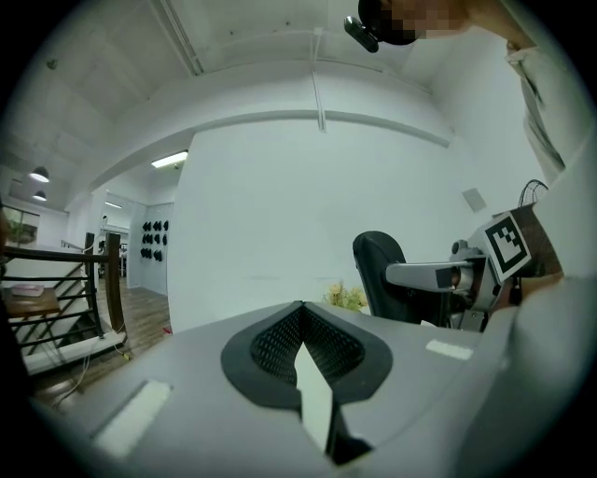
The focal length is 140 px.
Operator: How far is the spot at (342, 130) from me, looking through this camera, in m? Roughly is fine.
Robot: 0.81 m
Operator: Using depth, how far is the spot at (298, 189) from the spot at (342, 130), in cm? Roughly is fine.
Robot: 56 cm
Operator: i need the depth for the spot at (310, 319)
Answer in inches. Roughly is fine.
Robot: 4 in
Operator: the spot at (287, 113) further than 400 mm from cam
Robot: yes
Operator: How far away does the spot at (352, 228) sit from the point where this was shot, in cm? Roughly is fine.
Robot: 72 cm
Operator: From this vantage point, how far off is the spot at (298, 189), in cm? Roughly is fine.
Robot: 75 cm
